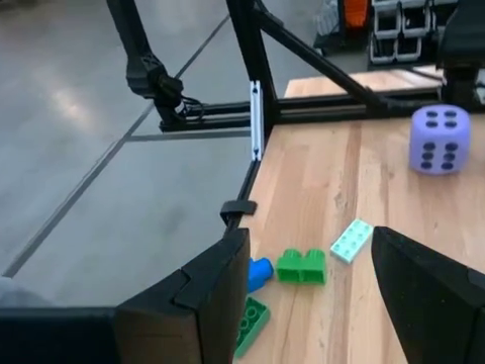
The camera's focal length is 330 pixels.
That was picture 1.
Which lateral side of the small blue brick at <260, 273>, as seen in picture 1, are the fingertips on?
Right.
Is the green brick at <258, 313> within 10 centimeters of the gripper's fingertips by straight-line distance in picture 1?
Nope.
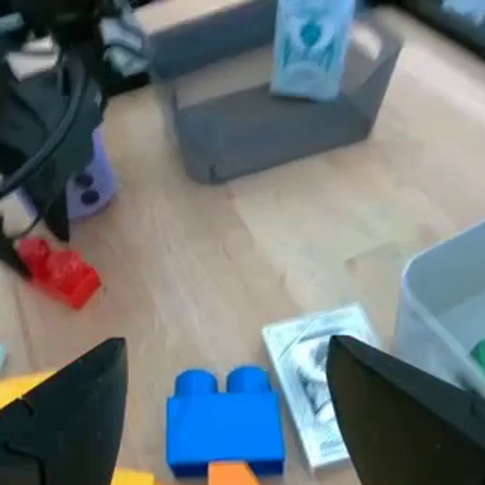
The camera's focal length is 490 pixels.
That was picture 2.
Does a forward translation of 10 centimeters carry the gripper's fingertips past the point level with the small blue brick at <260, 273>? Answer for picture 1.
Nope.
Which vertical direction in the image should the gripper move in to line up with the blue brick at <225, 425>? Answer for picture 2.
Down.
